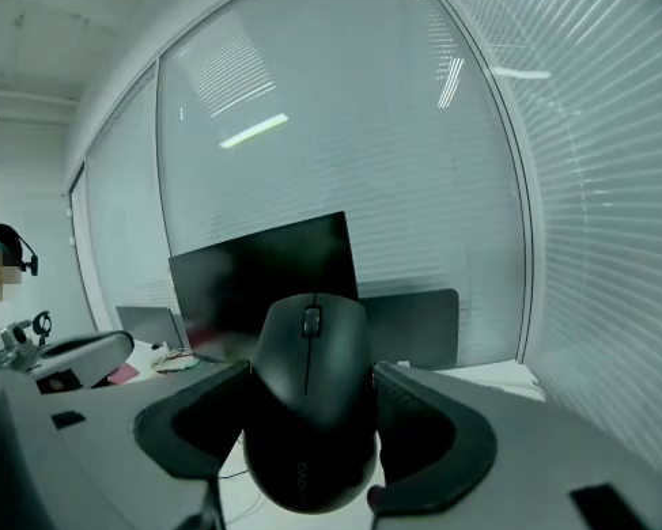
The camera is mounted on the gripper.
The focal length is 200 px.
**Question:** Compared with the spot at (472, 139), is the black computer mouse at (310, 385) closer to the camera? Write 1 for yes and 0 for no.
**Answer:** 1

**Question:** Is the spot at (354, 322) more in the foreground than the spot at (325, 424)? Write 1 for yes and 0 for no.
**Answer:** 0

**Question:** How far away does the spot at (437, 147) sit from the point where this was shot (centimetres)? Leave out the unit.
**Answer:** 45.1

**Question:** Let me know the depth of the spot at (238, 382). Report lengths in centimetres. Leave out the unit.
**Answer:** 8.5

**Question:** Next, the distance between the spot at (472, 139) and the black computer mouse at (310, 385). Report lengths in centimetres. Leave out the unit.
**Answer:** 62.0

